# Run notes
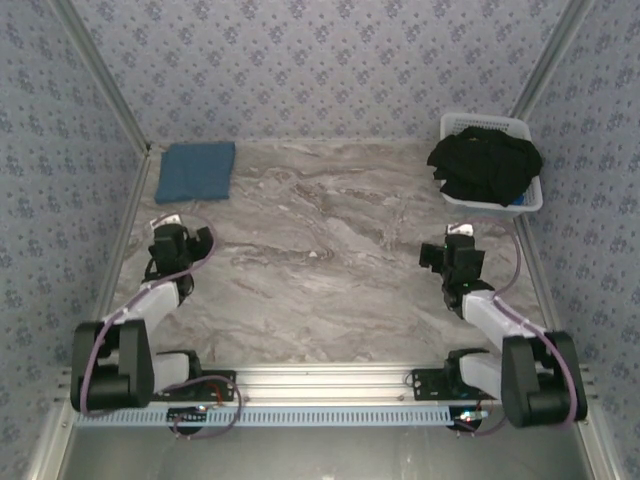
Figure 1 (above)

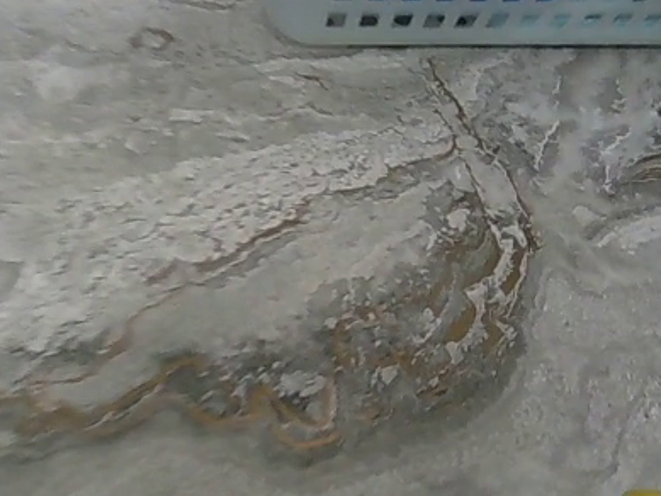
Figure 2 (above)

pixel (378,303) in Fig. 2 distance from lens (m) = 0.186
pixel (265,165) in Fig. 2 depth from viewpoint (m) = 0.205
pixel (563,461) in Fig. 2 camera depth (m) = 0.170
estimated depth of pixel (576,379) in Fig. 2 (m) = 0.182
